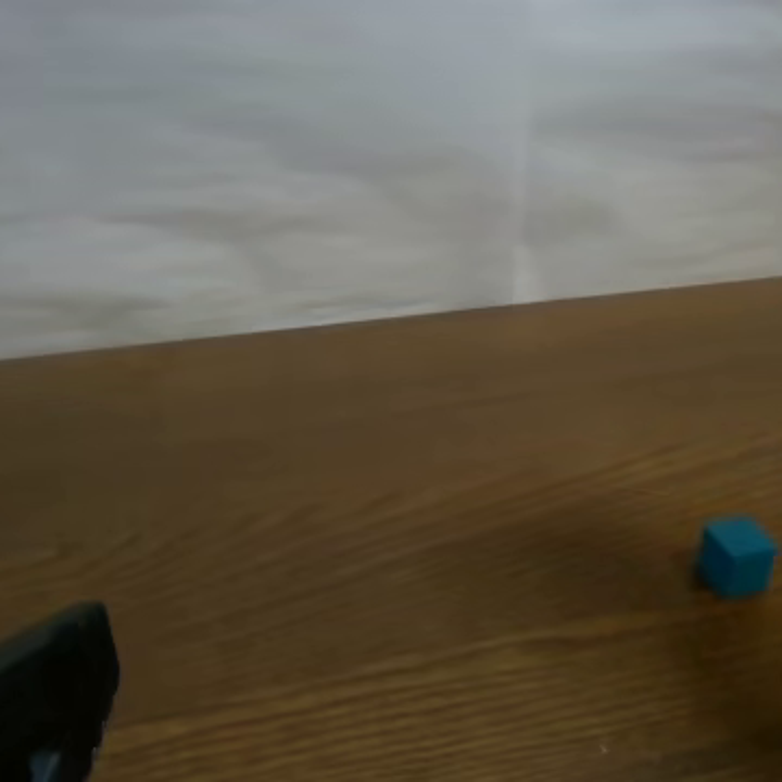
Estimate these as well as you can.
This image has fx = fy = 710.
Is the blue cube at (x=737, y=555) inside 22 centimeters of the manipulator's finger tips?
no

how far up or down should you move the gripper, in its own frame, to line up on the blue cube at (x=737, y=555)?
14.9 centimeters down

